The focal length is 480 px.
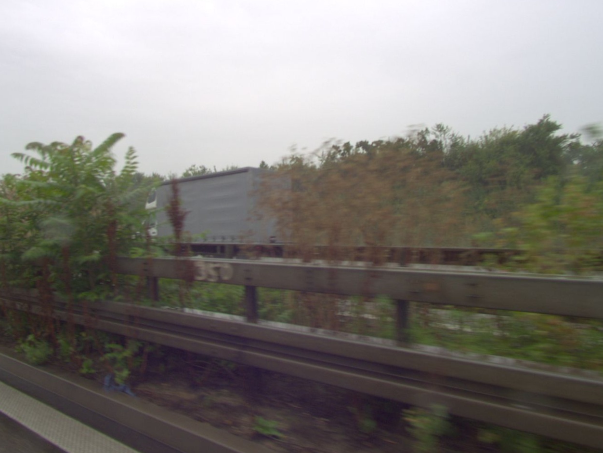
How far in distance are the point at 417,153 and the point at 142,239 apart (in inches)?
96.3

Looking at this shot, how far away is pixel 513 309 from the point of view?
2.71m

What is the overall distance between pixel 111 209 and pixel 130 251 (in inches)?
22.0

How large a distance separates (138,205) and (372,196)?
2.55 meters

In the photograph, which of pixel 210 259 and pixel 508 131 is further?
pixel 508 131

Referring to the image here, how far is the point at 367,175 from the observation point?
392 cm

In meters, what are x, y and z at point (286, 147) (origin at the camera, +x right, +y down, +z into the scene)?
(-0.17, -0.79, 4.97)

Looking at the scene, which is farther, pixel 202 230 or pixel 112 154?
pixel 202 230

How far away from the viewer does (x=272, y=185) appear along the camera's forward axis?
463cm

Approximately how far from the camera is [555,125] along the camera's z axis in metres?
26.2

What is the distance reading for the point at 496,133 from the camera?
27.2 meters

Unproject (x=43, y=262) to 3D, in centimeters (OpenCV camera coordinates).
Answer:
(-309, 41, 547)

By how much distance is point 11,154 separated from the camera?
206 inches

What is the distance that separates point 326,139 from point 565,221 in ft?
7.09

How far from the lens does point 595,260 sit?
409cm

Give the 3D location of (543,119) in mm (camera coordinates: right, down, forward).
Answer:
(12451, -5411, 26449)

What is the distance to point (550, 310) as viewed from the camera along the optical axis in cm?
253

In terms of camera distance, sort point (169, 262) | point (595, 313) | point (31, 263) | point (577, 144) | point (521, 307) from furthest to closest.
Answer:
point (577, 144) > point (31, 263) > point (169, 262) > point (521, 307) > point (595, 313)

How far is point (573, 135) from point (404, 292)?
1081 inches

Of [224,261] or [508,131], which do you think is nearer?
[224,261]

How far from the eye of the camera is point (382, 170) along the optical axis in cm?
383

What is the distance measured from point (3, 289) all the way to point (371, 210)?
27.4 feet

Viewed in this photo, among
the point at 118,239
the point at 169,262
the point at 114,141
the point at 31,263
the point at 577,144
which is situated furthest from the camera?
the point at 577,144
